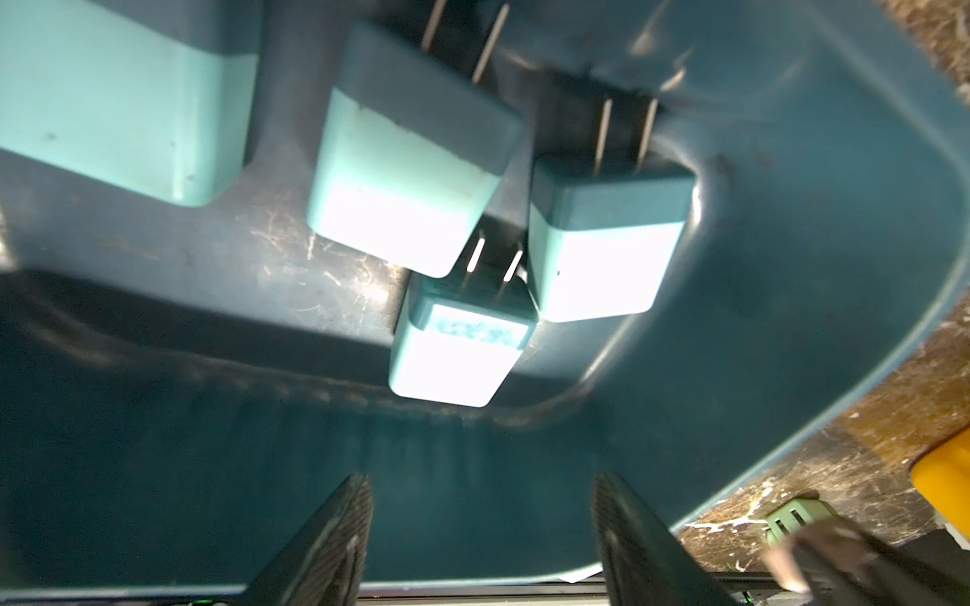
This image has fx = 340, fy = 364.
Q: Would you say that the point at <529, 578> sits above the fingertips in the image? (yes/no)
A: No.
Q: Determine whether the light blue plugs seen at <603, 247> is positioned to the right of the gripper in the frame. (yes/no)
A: Yes.
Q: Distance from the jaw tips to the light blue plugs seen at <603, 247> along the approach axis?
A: Approximately 2.9 cm.
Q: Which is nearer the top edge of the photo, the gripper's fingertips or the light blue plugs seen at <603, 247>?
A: The light blue plugs seen at <603, 247>.
